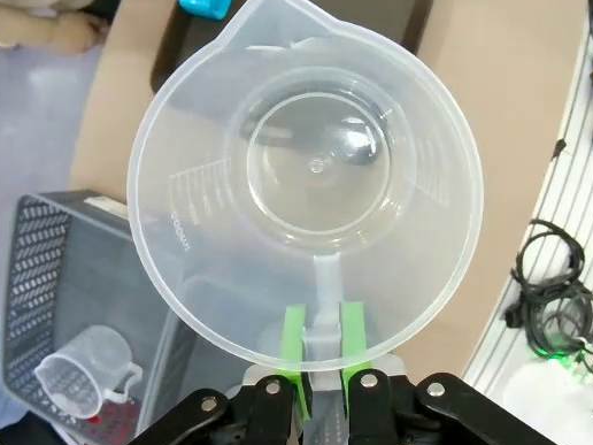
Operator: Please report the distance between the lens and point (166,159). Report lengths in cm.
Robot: 12.3 centimetres.
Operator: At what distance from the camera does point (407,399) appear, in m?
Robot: 0.106 metres.
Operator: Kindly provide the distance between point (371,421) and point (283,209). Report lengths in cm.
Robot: 11.7 centimetres.
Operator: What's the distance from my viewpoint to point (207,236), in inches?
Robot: 5.9 inches.
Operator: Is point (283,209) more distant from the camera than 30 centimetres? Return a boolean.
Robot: False
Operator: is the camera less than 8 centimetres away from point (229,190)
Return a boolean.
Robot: False
